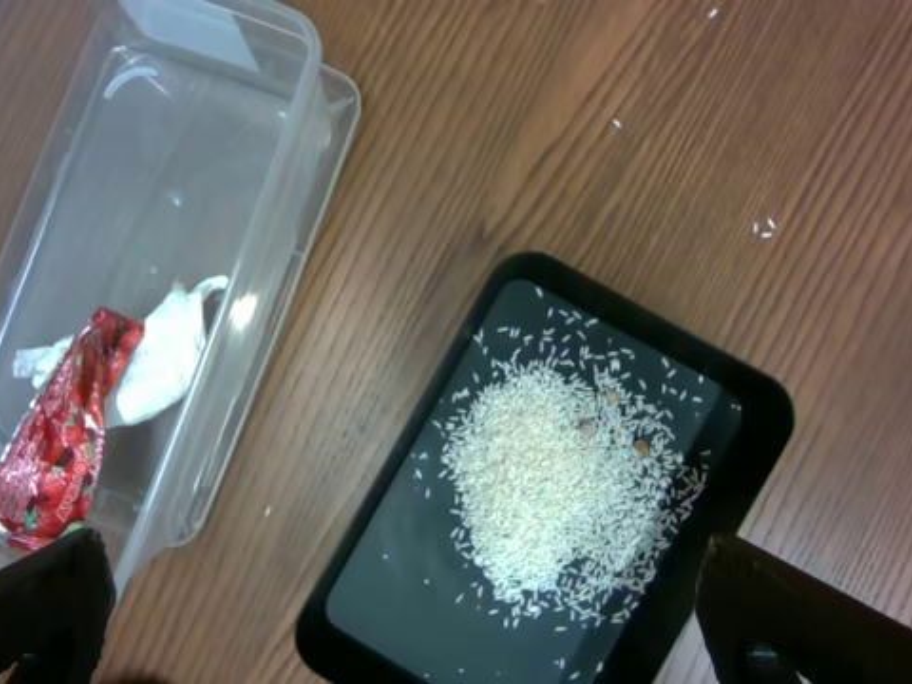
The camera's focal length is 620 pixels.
Query: Before grasping the red foil wrapper near [67, 441], should you move the gripper right?
Result: nope
Query: Teleop check — nudging the hand 10 centimeters forward, would it still be short of the red foil wrapper near [67, 441]?
Result: yep
